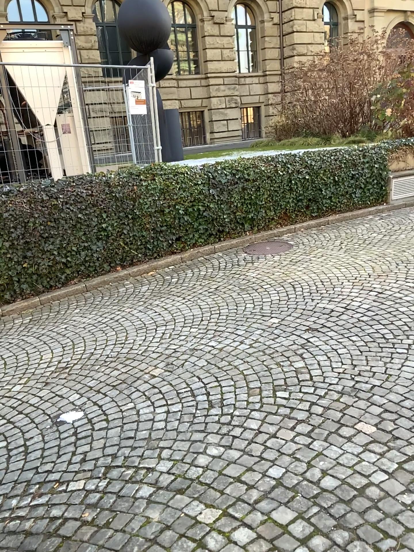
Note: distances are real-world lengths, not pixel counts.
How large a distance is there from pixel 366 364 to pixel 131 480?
1883mm

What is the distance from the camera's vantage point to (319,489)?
7.13 ft

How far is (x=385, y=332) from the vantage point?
3.89 m

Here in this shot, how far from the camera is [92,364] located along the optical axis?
408 centimetres

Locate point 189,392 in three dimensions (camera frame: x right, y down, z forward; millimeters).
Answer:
(-119, 892, 3330)

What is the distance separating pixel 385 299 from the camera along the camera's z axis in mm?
4559

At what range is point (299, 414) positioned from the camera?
2.83 meters

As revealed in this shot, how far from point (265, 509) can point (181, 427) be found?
91 centimetres

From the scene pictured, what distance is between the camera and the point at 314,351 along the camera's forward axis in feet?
12.1

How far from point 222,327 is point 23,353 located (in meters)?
1.98

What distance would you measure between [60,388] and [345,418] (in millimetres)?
2247

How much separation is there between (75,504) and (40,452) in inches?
26.0

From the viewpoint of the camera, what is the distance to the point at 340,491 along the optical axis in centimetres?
214

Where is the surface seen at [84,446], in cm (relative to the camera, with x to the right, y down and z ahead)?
(-76, 110, 285)

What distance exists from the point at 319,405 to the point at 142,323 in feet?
7.96

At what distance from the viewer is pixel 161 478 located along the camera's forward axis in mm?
2404

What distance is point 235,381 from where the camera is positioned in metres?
3.38

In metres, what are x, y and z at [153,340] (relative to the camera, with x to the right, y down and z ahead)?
(-0.51, 0.68, 4.39)
